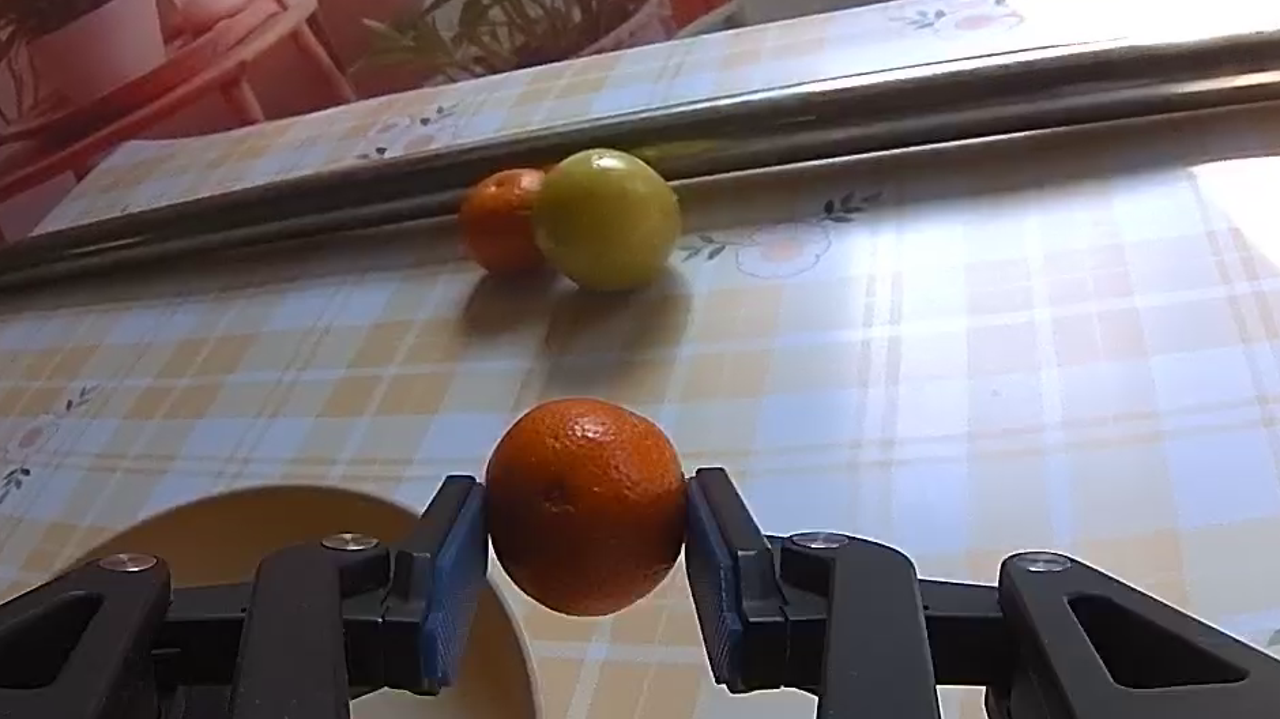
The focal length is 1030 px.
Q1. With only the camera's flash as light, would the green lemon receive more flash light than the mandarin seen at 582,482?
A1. no

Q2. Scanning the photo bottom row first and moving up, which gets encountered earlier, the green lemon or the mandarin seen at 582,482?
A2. the mandarin

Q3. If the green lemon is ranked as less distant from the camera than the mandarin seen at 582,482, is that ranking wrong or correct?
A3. wrong

